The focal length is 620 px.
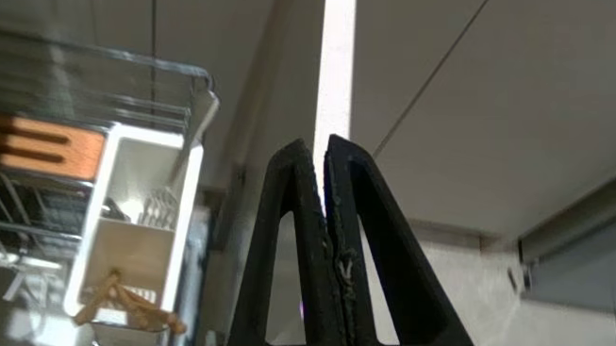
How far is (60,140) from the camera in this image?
50.9 cm

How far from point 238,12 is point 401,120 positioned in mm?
276

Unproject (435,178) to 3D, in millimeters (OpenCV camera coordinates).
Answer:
(193, 10, 965)

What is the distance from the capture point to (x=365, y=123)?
84.4cm

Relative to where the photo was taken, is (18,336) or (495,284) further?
(495,284)

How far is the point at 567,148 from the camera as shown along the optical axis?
0.865 meters

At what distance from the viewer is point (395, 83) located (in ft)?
2.500

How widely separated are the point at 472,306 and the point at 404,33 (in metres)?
0.647

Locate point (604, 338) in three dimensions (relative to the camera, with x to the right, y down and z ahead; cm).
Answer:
(55.8, 31.6, 118.6)

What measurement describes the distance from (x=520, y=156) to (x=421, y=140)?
0.486 ft

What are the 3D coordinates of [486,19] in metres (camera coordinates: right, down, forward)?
(0.183, -0.159, 0.657)

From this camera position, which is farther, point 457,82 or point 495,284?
point 495,284

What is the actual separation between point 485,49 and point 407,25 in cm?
9.7

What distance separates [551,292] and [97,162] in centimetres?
91.3

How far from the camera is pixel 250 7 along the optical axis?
0.652m

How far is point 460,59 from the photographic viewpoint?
717mm

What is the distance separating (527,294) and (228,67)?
74.0 cm

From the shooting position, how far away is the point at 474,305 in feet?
3.769

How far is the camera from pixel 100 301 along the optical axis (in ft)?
1.473

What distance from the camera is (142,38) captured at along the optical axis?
2.308 ft
